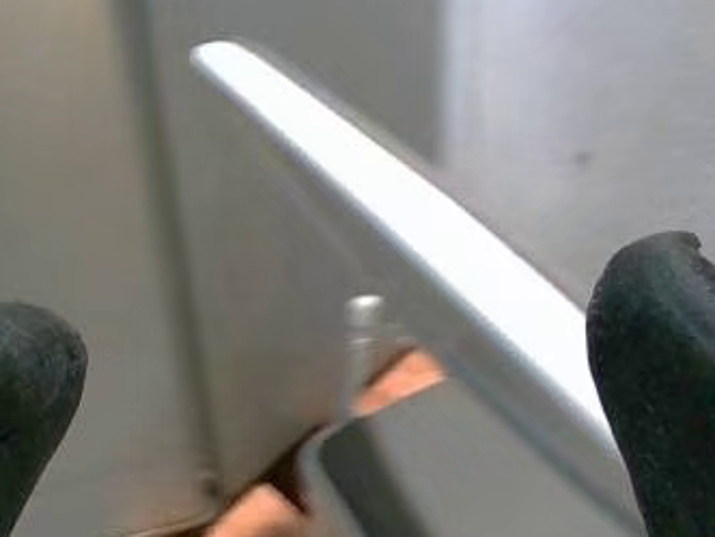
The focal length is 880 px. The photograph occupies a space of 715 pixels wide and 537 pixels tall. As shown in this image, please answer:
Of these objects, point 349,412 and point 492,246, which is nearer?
point 492,246

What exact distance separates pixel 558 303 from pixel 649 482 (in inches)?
4.86

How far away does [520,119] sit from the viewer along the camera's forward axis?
0.873 m

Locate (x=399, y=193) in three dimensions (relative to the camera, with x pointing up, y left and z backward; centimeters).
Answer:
(2.1, -1.1, -24.6)

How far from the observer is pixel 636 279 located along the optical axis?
9.4 centimetres

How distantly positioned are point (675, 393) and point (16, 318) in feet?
0.216

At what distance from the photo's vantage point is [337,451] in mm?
634

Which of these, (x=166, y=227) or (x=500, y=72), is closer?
(x=166, y=227)

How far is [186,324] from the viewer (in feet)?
2.311

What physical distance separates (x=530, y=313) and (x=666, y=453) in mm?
126

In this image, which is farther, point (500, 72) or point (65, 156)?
point (500, 72)

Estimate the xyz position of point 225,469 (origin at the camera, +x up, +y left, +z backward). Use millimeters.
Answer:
(-192, 127, -818)

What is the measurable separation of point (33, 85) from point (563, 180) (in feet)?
1.677

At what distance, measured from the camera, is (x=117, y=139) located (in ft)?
1.973

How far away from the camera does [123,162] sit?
0.612 metres

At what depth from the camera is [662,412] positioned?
88mm

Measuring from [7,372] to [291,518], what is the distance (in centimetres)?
79.2

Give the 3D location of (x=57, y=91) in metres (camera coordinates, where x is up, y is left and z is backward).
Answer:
(0.119, 0.203, -0.573)

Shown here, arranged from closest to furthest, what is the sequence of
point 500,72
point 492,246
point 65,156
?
point 492,246
point 65,156
point 500,72

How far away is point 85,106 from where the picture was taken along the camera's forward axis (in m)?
0.585

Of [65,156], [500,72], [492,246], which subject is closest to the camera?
[492,246]

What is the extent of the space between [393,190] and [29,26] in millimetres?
394

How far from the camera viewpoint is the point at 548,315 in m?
0.212
